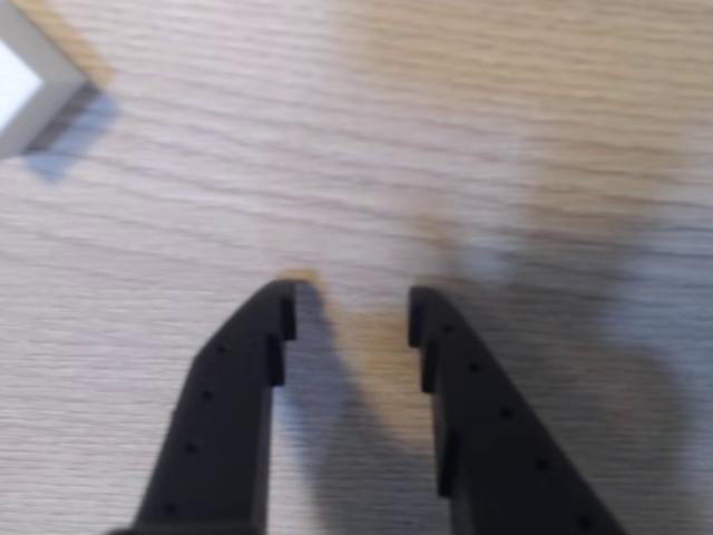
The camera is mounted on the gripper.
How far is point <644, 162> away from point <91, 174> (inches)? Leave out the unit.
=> 5.4
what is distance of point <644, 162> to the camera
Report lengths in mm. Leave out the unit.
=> 97
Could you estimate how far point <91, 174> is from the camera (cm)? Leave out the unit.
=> 9.5
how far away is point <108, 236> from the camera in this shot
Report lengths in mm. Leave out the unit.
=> 99
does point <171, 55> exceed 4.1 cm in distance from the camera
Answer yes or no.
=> yes
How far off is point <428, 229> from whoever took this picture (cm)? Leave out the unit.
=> 10.1
